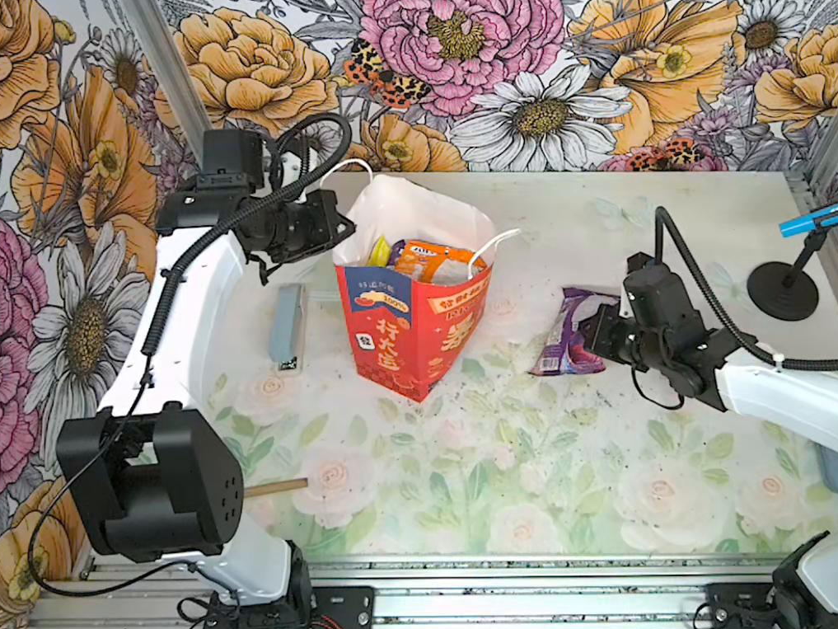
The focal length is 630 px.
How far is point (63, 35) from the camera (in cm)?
82.1
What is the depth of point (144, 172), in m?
1.013
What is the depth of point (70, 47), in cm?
83.1
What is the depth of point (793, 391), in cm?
55.8
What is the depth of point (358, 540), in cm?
81.9
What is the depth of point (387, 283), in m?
0.788
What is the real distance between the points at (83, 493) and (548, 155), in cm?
96.7
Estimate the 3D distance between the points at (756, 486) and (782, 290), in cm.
33.7
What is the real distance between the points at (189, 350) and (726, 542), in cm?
70.4
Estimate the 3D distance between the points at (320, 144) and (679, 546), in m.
0.919
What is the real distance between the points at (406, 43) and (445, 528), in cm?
74.7
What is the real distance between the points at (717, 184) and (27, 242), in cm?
114.2
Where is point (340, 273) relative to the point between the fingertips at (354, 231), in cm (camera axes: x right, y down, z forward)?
-0.5, 5.2, -5.5
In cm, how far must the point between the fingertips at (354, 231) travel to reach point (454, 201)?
13.8
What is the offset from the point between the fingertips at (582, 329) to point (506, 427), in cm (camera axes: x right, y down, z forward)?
-11.1, 14.5, 0.8
